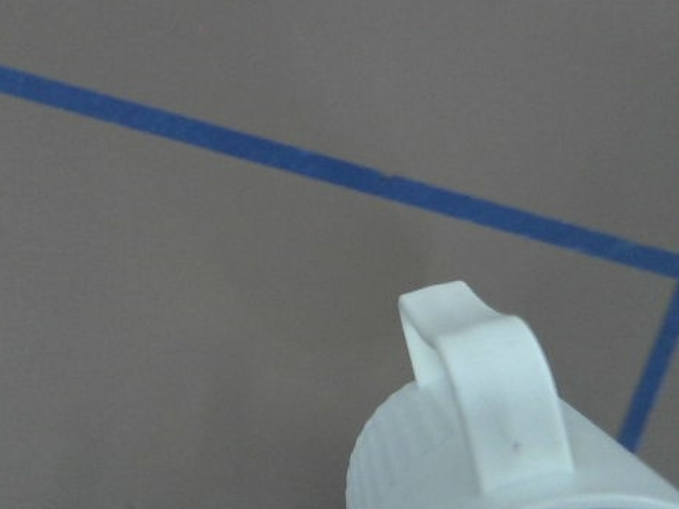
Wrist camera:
Input: How far into the scene is the spot at (x=601, y=120), counting from the camera (metres)?
Output: ~0.278 m
Input: camera to the spot at (x=193, y=466) distance pls
Answer in metres.
Output: ~0.282 m
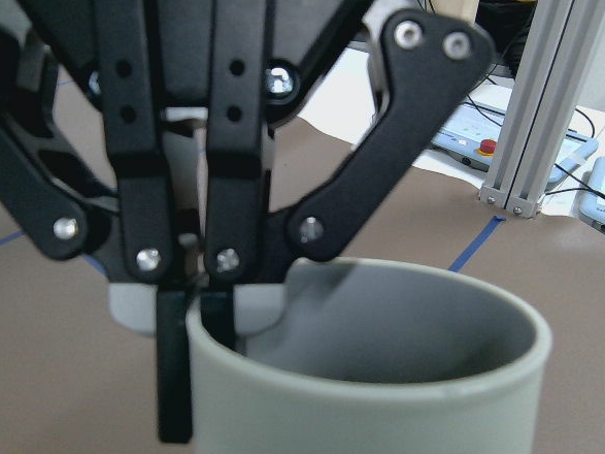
Input: How far into the scene is the spot at (x=93, y=364), counting from the camera (metres)?
Output: ~0.394 m
Input: camera to the spot at (x=21, y=79) distance pls
Answer in metres.
Output: ~0.113 m
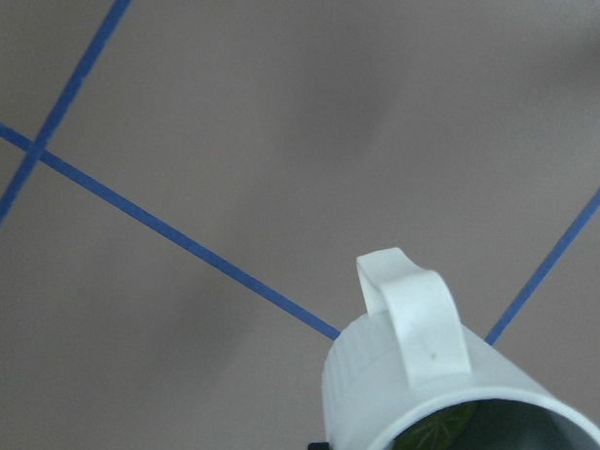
Input: How far into the scene is the spot at (x=331, y=356), counting from the camera (metres)?
Output: ~0.181 m
Input: camera to the spot at (x=399, y=88) distance pls
Answer in metres.
Output: ~0.355 m
